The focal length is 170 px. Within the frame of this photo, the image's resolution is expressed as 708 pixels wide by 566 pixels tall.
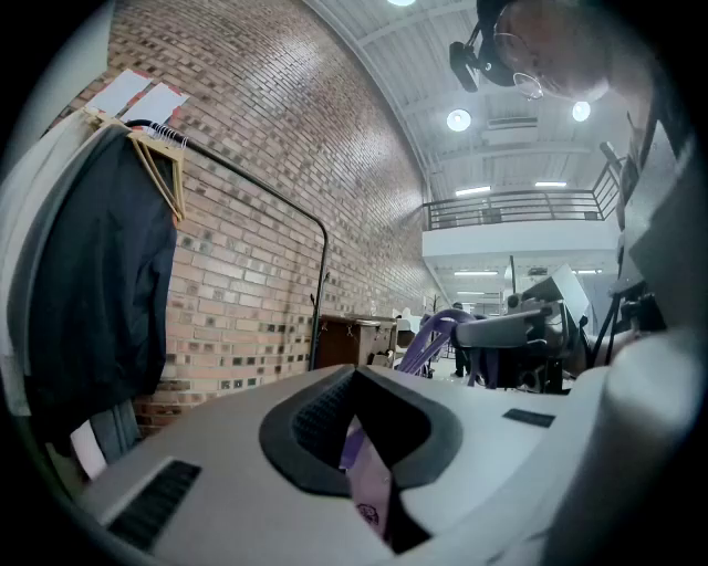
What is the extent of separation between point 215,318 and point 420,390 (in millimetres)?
881

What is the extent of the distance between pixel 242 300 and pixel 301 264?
0.424m

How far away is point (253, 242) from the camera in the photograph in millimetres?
786

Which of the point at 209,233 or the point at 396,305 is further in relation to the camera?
the point at 396,305

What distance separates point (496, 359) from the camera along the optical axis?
0.443 ft

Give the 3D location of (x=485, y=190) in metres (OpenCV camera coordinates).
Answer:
(4.343, -3.090, 4.374)

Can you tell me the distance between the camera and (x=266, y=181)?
0.813m

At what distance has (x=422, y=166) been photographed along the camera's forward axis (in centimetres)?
467.3

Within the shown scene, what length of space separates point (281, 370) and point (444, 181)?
673.2 cm

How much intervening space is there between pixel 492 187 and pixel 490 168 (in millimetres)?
648

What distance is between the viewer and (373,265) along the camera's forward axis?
184.8cm

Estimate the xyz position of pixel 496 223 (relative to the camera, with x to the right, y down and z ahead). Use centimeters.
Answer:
(345.5, -144.5, 328.4)

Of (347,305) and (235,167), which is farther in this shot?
(347,305)

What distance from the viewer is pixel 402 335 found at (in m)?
1.301

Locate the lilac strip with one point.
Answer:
[371, 491]

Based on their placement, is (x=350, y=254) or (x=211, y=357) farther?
(x=350, y=254)

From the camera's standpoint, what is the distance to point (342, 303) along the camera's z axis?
1389 millimetres

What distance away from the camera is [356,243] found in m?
1.580
